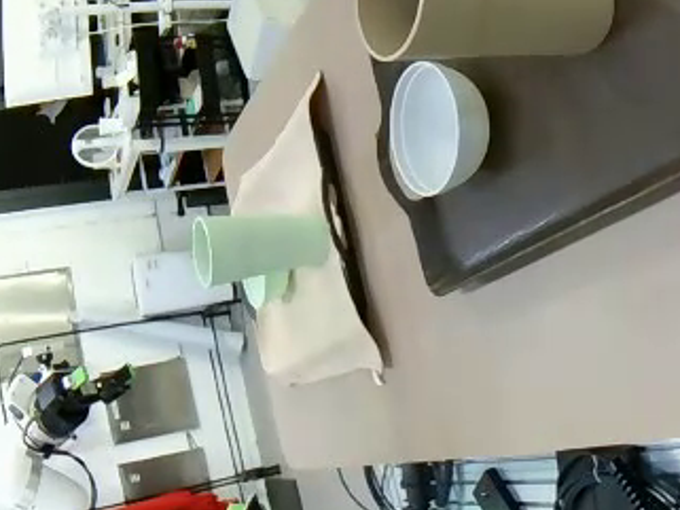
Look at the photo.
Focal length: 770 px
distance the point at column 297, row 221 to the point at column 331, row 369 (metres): 0.209
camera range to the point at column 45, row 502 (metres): 1.121
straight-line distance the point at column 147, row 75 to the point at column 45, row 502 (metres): 2.441
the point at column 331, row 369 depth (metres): 1.026
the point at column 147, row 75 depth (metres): 3.234
